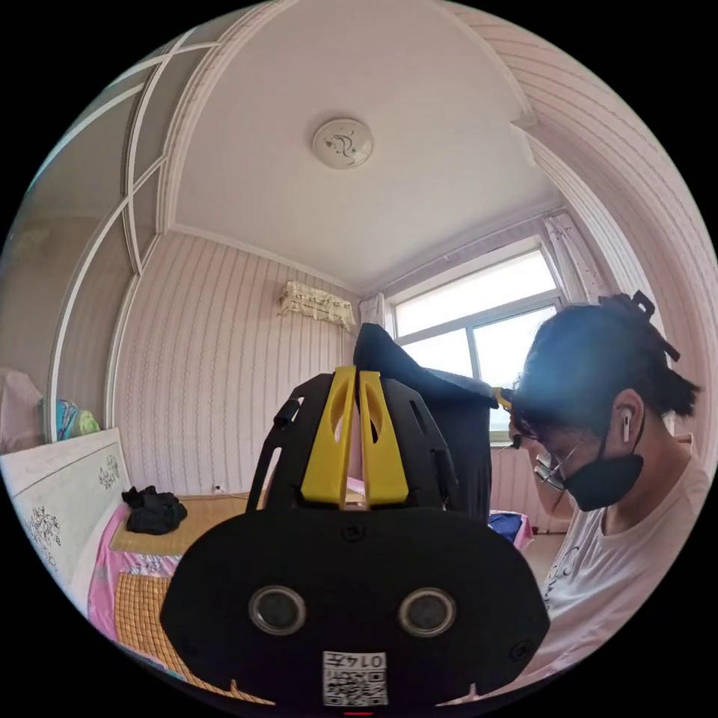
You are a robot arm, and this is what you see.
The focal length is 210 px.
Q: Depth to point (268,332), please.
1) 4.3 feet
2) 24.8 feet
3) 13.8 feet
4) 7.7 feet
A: 4
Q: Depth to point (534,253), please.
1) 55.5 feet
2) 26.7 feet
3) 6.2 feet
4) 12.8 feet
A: 3
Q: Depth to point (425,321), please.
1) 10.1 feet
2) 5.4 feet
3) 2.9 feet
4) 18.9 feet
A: 1
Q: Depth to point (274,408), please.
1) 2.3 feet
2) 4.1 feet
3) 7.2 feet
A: 3
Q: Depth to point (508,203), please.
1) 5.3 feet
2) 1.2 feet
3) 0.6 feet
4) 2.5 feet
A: 1
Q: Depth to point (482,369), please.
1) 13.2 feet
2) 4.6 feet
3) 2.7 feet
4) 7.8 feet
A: 4
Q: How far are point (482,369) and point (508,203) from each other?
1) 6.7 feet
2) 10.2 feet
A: 1
